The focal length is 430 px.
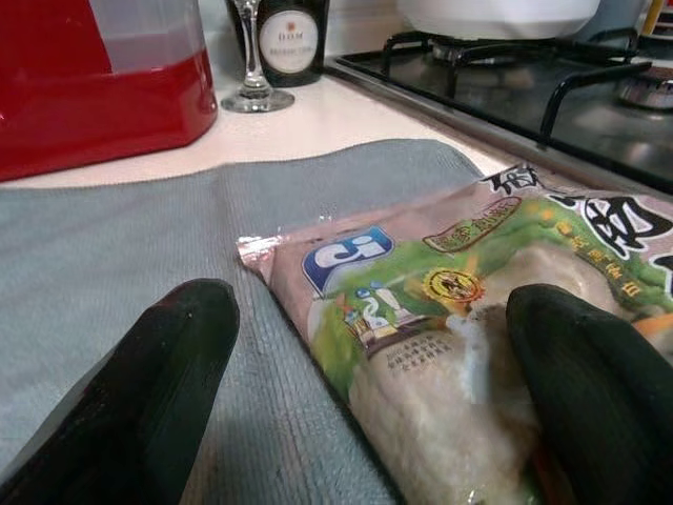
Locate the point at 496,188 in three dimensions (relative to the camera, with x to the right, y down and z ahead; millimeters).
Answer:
(58, -25, 156)

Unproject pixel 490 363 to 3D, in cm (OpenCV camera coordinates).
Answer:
(3.4, 2.4, 9.5)

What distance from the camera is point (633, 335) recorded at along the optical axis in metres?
0.070

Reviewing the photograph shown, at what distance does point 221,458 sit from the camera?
0.106 metres

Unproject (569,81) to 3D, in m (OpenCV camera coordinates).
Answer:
(0.133, -0.101, 0.245)

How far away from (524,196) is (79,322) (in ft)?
0.534

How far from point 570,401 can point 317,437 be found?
0.187 ft

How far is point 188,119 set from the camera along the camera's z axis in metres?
0.296

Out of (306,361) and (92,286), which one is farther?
(92,286)

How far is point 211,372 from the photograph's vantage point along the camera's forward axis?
0.277 feet

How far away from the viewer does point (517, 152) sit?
261mm

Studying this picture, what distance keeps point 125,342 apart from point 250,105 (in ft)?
1.093

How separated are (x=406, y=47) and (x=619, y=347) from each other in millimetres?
454

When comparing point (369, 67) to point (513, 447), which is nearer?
point (513, 447)

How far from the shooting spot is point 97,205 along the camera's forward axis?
0.236 m

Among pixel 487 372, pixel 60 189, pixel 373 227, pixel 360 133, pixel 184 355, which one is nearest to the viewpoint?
pixel 184 355

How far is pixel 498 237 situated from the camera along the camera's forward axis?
132mm

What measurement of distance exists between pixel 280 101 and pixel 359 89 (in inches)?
3.15

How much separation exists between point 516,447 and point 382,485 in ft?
0.096

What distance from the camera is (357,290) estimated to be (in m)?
0.125

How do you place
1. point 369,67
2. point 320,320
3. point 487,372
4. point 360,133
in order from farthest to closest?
point 369,67, point 360,133, point 320,320, point 487,372

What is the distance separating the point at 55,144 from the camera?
0.851 ft

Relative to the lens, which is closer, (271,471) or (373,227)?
(271,471)
